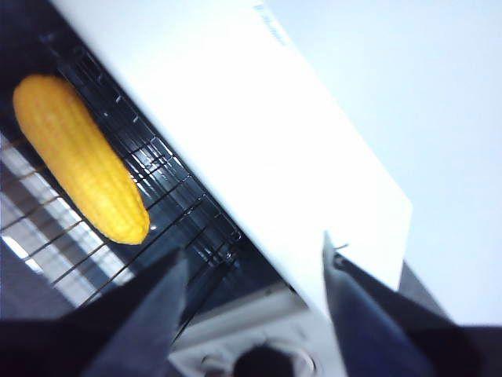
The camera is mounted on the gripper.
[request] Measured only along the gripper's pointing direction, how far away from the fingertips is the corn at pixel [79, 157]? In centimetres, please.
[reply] approximately 11.1 centimetres
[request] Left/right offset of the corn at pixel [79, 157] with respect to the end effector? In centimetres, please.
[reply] 11.7 centimetres left
